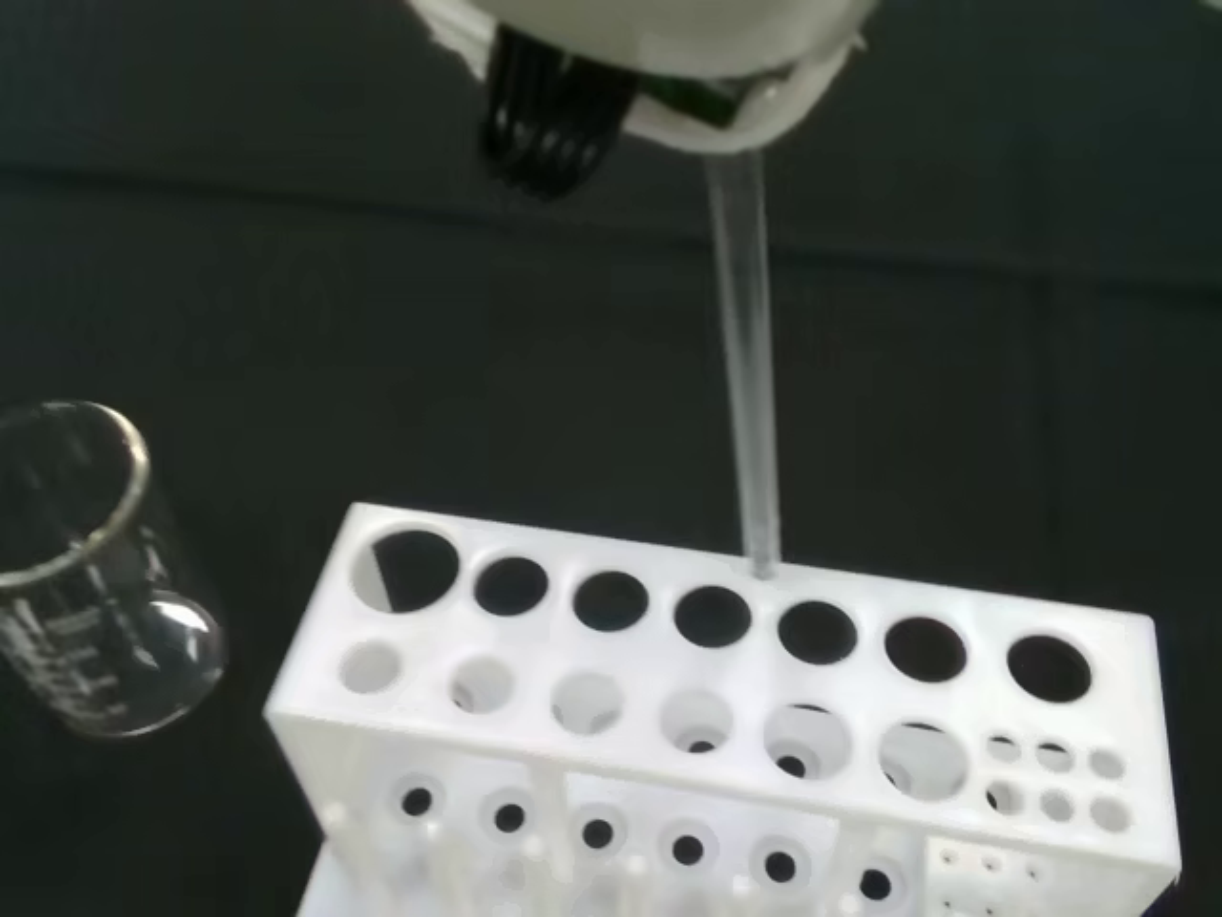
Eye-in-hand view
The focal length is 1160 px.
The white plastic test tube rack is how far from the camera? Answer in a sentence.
The camera is 29.9 centimetres from the white plastic test tube rack.
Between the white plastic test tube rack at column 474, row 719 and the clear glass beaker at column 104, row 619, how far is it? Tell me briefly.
~13.1 centimetres
